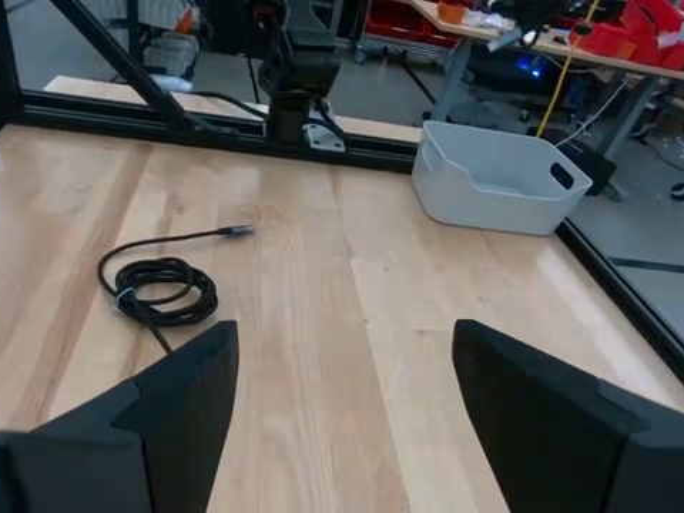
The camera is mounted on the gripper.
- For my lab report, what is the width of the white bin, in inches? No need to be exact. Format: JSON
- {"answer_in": 8}
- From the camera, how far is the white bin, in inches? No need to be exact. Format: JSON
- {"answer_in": 25}
